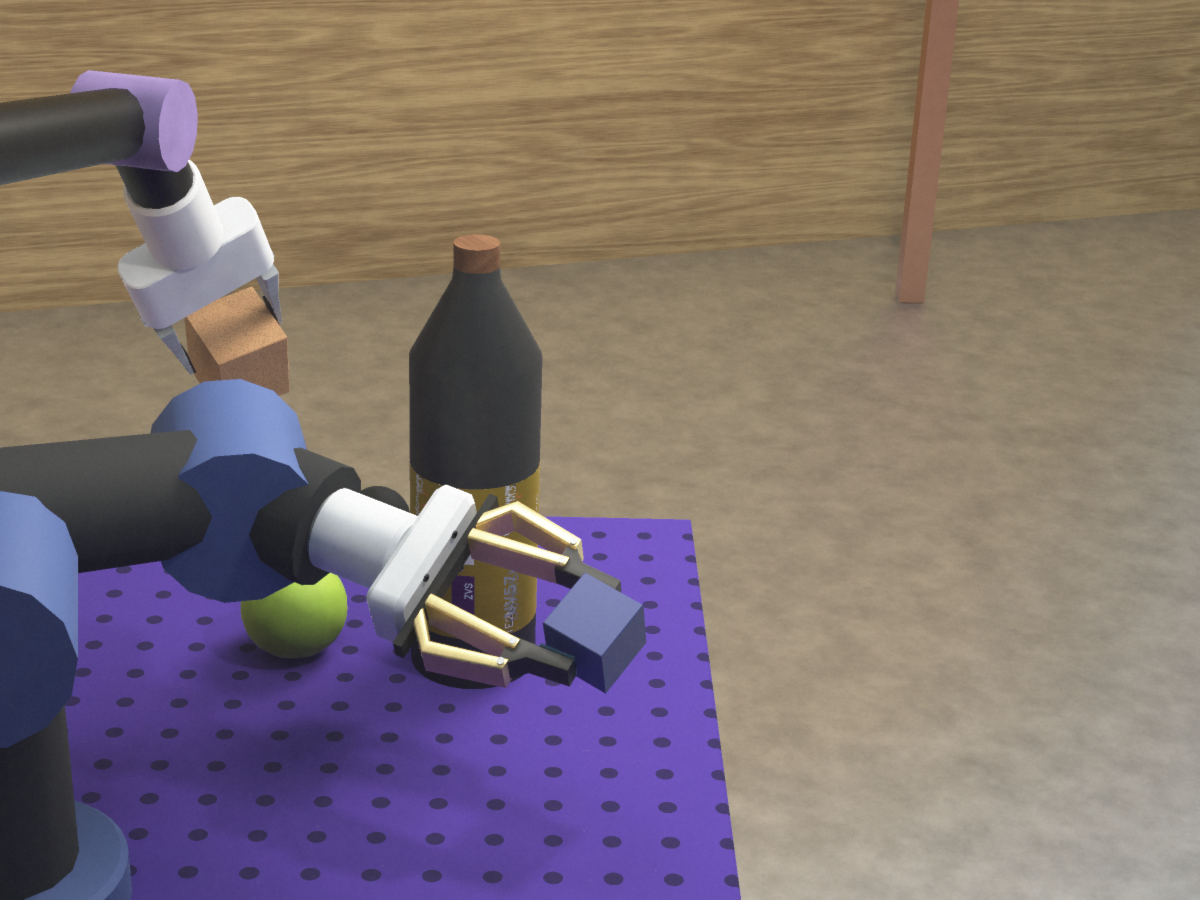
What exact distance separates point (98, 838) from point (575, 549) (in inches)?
12.74

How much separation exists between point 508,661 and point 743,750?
1.55m

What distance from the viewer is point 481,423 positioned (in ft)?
4.18

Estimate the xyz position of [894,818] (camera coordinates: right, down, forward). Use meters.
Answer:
(0.374, 0.468, 2.505)

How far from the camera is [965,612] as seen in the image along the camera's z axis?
117.34 inches

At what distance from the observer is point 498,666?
1125 millimetres

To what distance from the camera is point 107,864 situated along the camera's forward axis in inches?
44.14

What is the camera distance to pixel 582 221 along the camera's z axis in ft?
13.92

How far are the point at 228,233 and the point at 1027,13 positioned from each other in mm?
3211

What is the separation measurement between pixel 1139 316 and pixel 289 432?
318.5 centimetres

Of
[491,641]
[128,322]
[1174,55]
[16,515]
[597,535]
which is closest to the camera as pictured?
[16,515]

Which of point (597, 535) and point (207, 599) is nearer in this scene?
point (207, 599)

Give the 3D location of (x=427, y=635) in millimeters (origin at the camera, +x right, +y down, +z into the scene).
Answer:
(-100, 107, 1141)

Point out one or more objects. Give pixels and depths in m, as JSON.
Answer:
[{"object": "bottle", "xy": [477, 431], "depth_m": 1.277}, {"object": "cube", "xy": [597, 630], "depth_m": 1.124}]

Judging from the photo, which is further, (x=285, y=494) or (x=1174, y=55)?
(x=1174, y=55)

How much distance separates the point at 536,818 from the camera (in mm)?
1232

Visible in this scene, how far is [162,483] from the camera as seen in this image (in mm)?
1148

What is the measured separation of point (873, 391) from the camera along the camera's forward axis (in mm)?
3714
